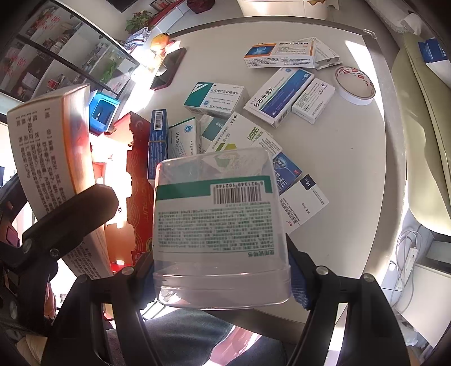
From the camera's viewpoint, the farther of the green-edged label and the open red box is the open red box.
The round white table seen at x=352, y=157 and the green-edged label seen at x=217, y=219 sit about 26 centimeters from each other.
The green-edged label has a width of 5 centimeters.
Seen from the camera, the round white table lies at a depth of 22 centimeters.
